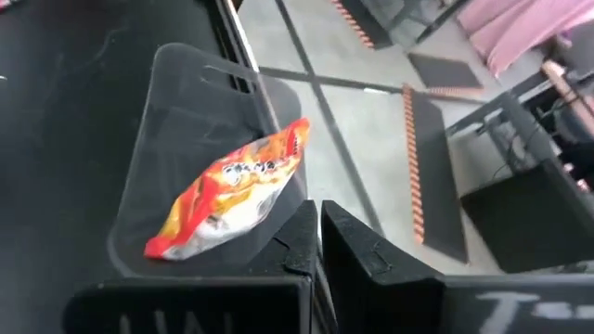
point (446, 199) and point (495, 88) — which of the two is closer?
point (446, 199)

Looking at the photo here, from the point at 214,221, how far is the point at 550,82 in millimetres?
2609

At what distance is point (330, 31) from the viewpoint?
2327 millimetres

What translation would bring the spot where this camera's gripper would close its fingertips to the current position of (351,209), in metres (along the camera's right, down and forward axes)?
(0.285, 0.206, 1.471)

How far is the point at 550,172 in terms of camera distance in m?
1.756

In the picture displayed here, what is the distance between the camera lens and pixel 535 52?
152.67 inches

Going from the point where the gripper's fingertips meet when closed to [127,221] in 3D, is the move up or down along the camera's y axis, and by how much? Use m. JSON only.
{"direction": "down", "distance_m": 0.027}

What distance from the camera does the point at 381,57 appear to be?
257.7 centimetres

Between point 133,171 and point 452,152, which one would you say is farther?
point 452,152

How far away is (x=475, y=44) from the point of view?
4186 millimetres

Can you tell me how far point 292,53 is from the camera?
6.382 feet

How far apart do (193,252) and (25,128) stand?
0.167 meters

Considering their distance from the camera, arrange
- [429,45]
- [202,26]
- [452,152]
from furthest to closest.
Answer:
[429,45] > [452,152] > [202,26]

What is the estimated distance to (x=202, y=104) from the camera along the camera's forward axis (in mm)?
341

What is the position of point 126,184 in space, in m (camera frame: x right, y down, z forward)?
(-0.144, 0.016, 0.261)

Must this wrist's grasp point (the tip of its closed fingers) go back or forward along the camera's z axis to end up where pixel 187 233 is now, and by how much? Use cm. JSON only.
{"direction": "forward", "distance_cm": 11.2}

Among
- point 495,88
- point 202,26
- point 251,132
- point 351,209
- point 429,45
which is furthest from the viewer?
point 495,88

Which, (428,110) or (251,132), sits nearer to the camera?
(251,132)

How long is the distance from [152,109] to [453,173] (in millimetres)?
2426

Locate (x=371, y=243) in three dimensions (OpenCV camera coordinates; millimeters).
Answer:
(19, 19, 73)

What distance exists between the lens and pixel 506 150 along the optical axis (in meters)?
2.443

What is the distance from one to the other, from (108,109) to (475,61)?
4.652 metres

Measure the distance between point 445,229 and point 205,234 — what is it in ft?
6.596

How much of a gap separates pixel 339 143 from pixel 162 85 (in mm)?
1497

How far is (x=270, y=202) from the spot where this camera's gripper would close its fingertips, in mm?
137

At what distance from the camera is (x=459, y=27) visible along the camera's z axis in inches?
169.68

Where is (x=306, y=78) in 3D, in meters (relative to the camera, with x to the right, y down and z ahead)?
(0.077, -0.544, 1.893)
